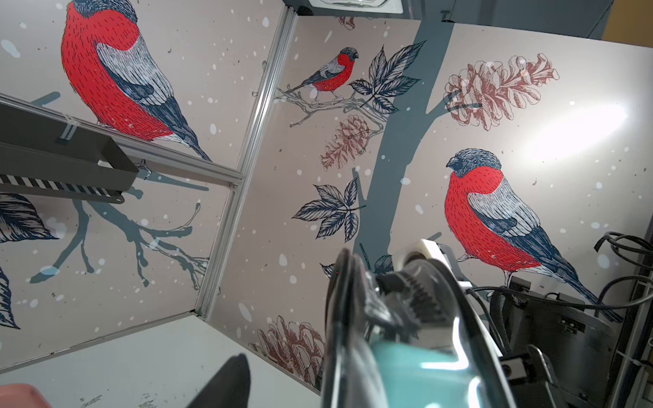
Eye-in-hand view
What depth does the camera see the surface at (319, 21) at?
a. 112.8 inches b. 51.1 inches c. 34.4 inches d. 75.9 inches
c. 34.4 inches
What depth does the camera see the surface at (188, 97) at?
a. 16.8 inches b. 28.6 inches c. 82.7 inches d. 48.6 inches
b. 28.6 inches
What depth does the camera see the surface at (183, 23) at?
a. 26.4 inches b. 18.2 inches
a. 26.4 inches
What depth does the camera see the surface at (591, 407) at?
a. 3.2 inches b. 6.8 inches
b. 6.8 inches
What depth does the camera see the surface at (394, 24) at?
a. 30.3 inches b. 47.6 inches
a. 30.3 inches
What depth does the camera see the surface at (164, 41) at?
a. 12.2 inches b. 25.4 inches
b. 25.4 inches
